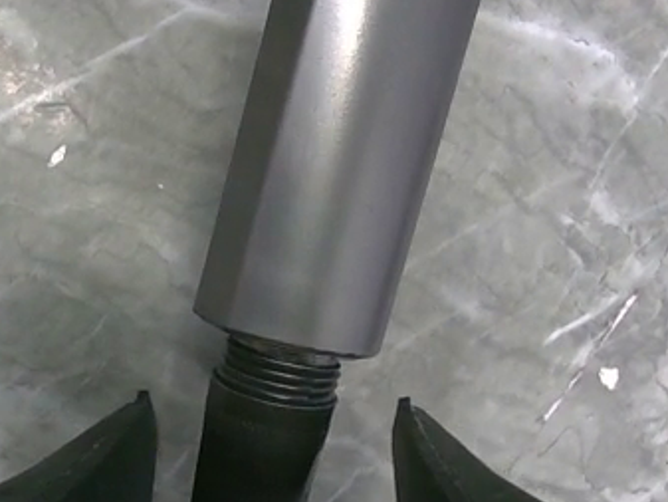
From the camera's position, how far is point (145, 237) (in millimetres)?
154

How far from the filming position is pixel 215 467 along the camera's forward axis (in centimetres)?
13.0

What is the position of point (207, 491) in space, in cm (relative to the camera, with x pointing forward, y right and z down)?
(13.1, -2.2, 4.1)

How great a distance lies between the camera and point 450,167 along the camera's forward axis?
7.09 inches

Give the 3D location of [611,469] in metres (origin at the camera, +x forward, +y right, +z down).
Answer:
(0.202, 0.073, 0.057)

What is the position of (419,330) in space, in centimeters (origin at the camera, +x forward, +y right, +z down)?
(17.8, 1.9, 1.8)

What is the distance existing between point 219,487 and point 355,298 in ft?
0.131

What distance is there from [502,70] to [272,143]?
0.267 ft

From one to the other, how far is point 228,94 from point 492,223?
0.223 ft

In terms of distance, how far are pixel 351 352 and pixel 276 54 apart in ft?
0.161

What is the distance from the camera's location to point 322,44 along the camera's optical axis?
12.2cm

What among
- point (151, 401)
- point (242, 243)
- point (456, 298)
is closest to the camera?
point (242, 243)

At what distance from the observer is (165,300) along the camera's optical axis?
6.11 inches

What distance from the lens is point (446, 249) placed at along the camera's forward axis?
180mm

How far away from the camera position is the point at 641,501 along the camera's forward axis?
207 mm

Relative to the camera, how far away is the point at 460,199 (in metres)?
0.182

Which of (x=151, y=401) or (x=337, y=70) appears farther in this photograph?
(x=151, y=401)

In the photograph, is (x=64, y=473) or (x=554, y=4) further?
(x=554, y=4)

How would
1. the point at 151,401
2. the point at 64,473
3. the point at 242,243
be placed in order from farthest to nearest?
the point at 151,401 > the point at 242,243 > the point at 64,473

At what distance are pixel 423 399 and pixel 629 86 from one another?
9.3 cm

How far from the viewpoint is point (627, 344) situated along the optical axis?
0.664 feet

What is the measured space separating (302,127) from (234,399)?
4.5 centimetres
